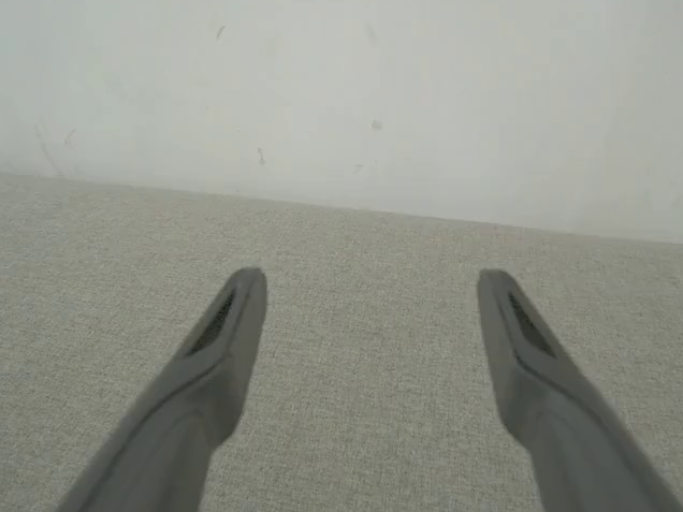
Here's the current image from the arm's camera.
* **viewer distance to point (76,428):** 261 millimeters
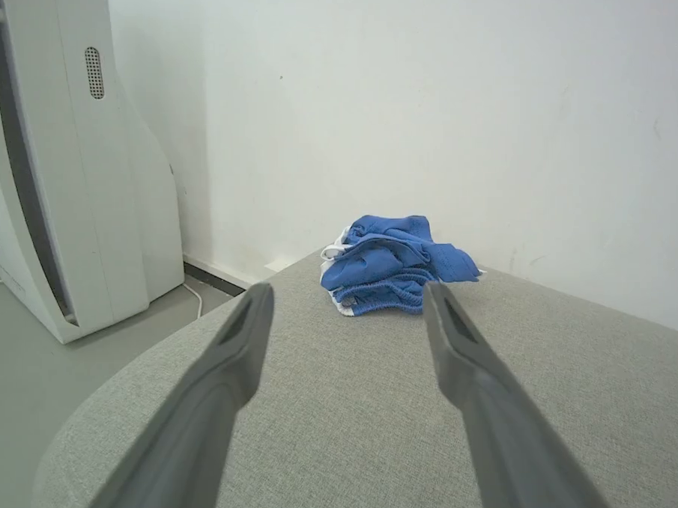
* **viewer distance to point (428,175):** 678 millimeters
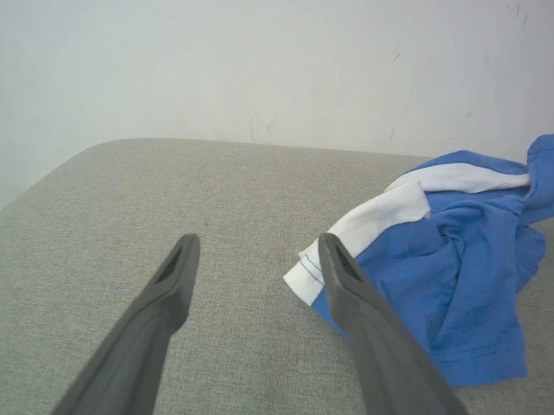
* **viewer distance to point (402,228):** 190 millimeters
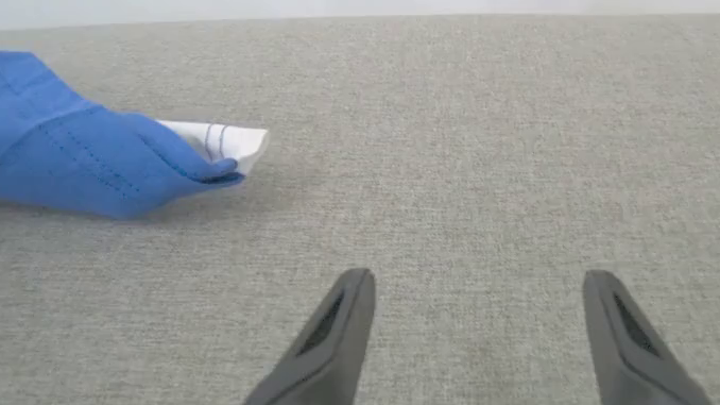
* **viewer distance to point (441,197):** 200 millimeters
